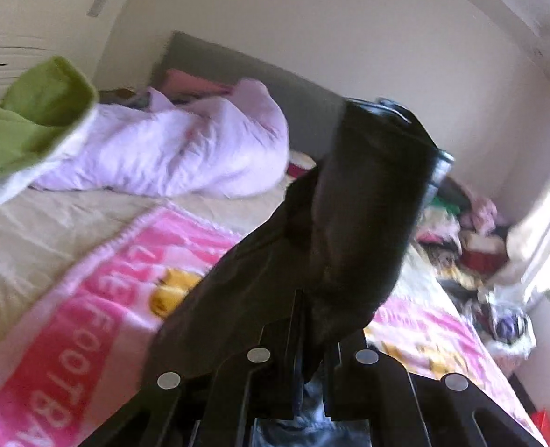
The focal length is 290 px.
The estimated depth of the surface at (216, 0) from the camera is 1.744 metres.
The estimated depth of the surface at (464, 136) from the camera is 1.995 metres.
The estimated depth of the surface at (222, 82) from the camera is 1.838 metres.
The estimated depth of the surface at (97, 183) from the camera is 0.621 metres.
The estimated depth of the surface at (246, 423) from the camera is 0.053 metres.
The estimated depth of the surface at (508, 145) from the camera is 1.963 metres.
